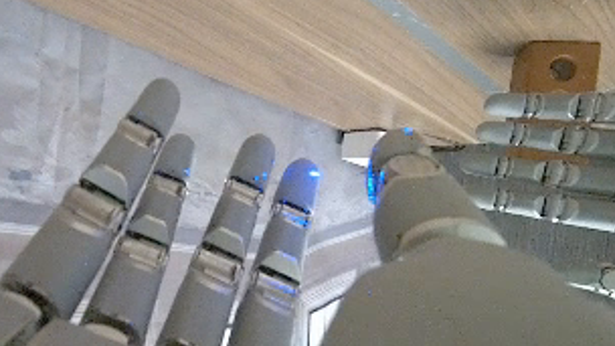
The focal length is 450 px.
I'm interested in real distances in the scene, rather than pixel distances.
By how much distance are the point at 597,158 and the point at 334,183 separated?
47.8 cm

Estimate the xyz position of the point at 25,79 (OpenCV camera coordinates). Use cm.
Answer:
(-27.3, -8.5, 40.4)

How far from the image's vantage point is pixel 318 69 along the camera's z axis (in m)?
0.556

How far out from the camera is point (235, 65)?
55.1cm

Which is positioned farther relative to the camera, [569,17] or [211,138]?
[211,138]

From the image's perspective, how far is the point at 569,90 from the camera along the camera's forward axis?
0.462 m

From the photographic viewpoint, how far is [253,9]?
42.1 cm

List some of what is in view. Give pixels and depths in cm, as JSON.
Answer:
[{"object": "block", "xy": [557, 65], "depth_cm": 47.7}]

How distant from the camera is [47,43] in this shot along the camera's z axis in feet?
1.400

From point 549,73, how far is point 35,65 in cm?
47.1

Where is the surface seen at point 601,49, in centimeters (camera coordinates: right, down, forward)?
(24.5, -9.2, 48.2)

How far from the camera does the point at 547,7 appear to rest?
0.411 metres

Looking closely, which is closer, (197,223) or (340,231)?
(197,223)

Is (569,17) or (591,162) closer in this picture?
(591,162)

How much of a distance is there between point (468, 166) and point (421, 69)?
17.5 centimetres

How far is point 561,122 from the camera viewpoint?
0.363 metres

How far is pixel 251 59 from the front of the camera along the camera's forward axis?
53.2 centimetres

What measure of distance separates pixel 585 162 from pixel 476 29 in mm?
149
